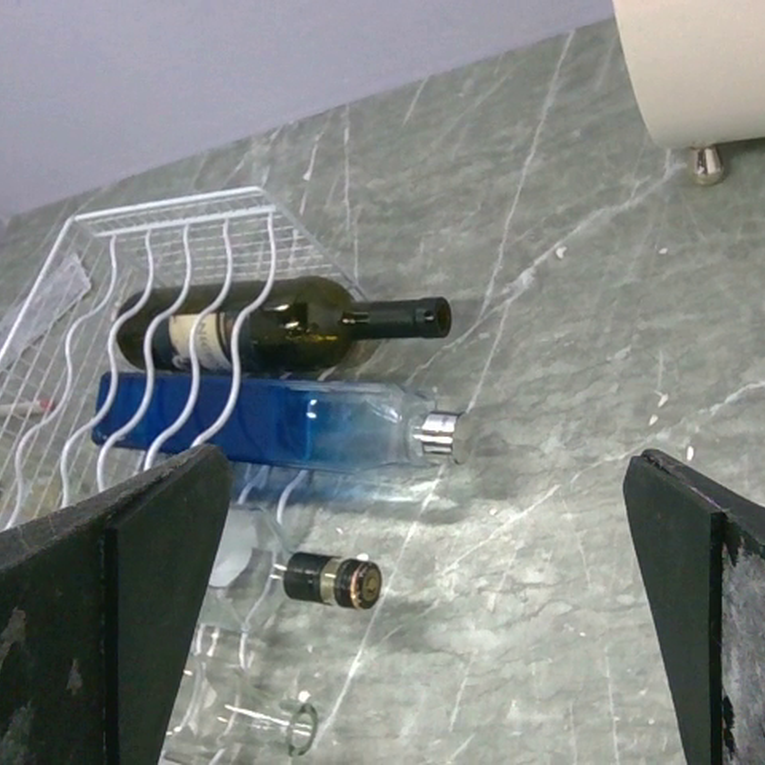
Relative to the fingertips, the closer of the dark green wine bottle @ (311, 319) and the translucent blue bottle @ (306, 423) is the translucent blue bottle.
